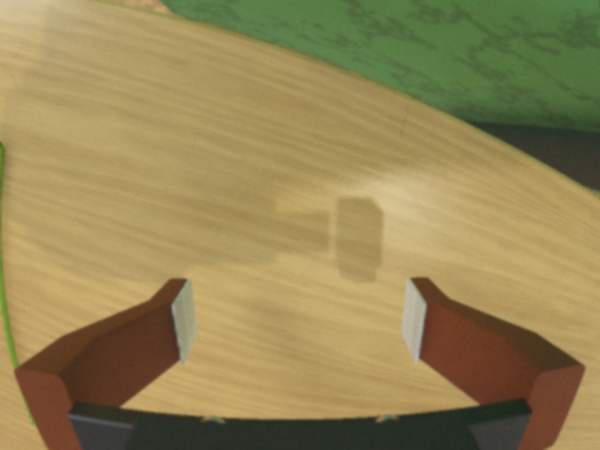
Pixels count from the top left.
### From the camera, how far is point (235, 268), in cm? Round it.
Approximately 17 cm

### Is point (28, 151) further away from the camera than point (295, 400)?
No

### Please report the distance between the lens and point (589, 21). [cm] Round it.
Approximately 25 cm

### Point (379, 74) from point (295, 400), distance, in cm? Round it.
Approximately 87 cm

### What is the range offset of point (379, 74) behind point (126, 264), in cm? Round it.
Approximately 74 cm

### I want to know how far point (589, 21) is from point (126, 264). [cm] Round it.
Approximately 39 cm

